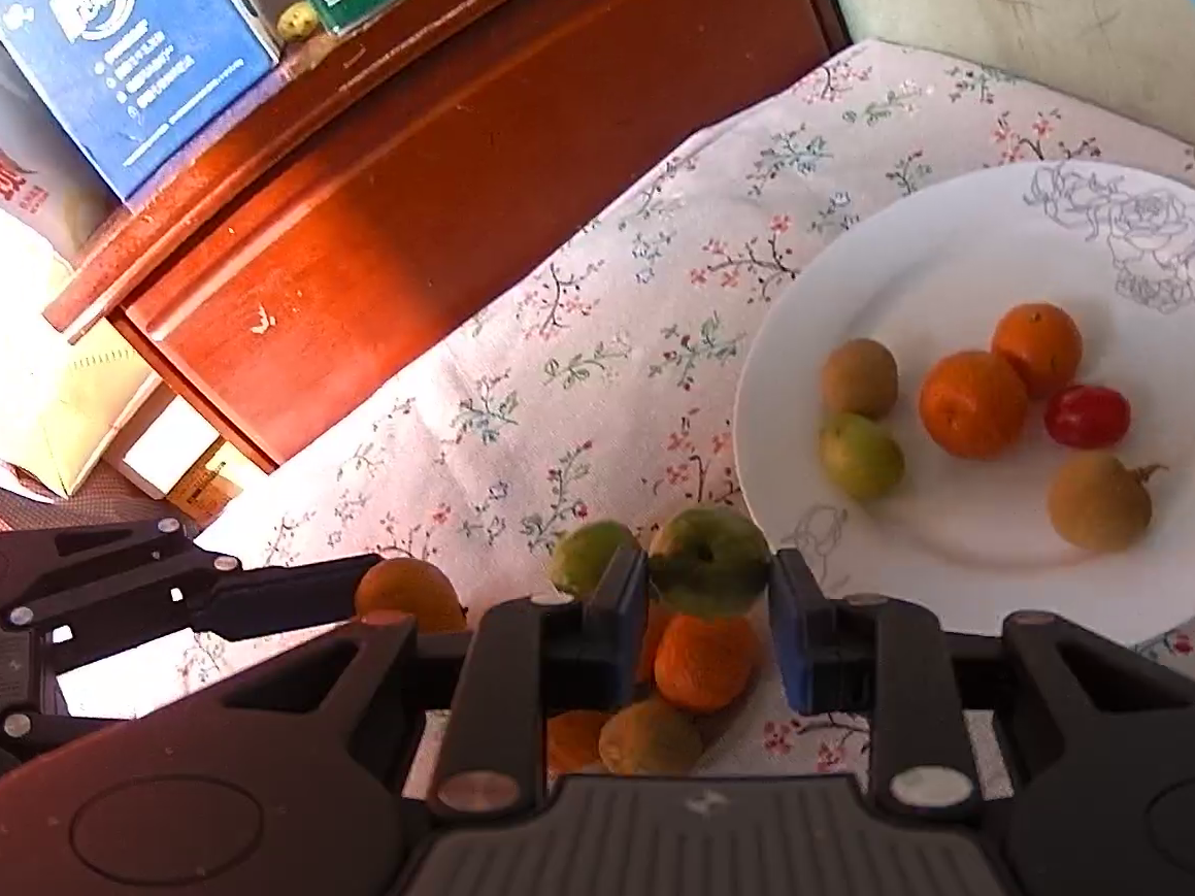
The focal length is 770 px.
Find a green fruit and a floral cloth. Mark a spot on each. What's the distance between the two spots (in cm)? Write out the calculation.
Green fruit: at (711, 559), depth ≈ 14.4 cm
Floral cloth: at (649, 299), depth ≈ 36.3 cm
Gap across the image ≈ 7.9 cm
Depth gap = 36.3 - 14.4 = 21.9 cm
Total distance = √(gap across the image² + depth gap²) = √(7.9² + 21.9²) = 23.3 cm
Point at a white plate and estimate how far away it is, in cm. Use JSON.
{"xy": [1192, 318], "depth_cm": 22.1}
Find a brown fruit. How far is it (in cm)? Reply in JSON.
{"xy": [649, 736], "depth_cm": 19.7}
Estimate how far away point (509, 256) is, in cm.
42.1
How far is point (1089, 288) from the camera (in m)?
0.250
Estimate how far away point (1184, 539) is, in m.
0.176
